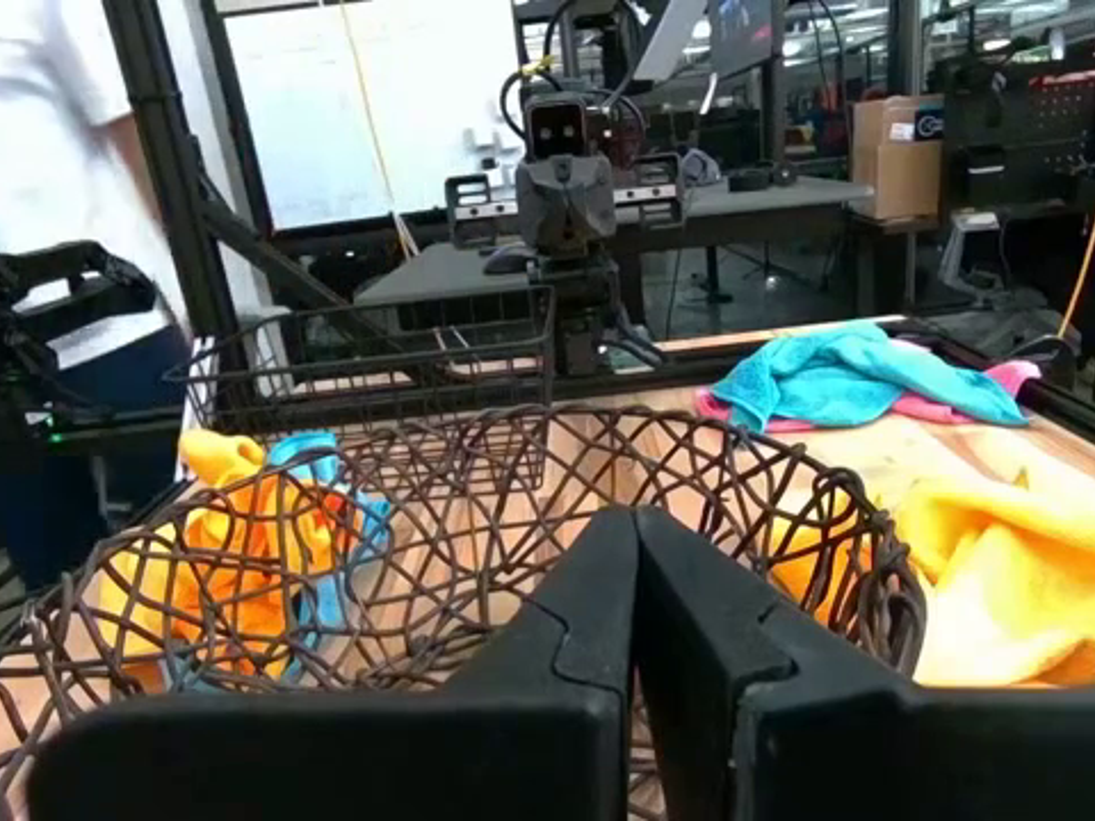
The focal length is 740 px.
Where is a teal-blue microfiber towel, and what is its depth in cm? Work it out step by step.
Pixel: (831, 377)
Opposite edges: (726, 377), (977, 373)
Size in the image = √((977 - 726)² + (377 - 373)²) = 251 px
Real size ≈ 22.1 cm
Depth = focal length × real size / size in the image = 740 × 22.1 / 251 = 65.2 cm
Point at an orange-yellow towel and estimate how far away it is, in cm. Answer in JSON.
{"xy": [1052, 578], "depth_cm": 34.0}
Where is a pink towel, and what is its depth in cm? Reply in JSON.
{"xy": [1014, 372], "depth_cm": 63.5}
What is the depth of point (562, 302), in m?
0.75
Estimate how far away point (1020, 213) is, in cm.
252.1
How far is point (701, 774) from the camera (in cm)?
7.1
